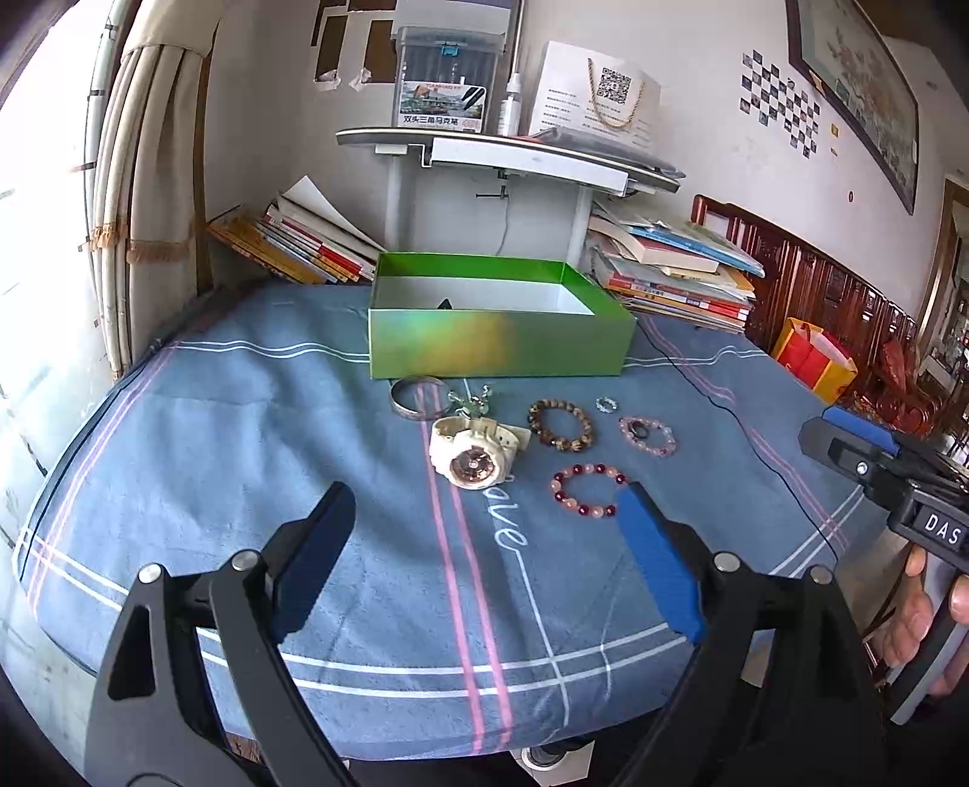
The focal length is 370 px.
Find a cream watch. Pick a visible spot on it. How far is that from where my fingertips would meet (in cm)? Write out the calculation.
Where the fingertips would meet: at (483, 481), depth ≈ 13.1 cm
Cream watch: at (472, 454), depth ≈ 24.1 cm
Ahead = object depth − fingertip depth = 24.1 − 13.1 = 11.0 cm
Right of the fingertips ≈ -0.7 cm
Down from the fingertips ≈ 1.1 cm
Total distance = √(ahead² + right² + down²) = √(11.0² + (-0.7)² + 1.1²) = 11.1 cm
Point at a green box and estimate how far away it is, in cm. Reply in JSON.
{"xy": [522, 318], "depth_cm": 34.1}
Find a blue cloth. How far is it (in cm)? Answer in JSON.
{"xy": [496, 619], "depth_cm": 17.3}
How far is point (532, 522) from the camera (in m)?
0.233
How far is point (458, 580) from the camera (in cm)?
19.0
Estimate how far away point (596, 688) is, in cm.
13.8
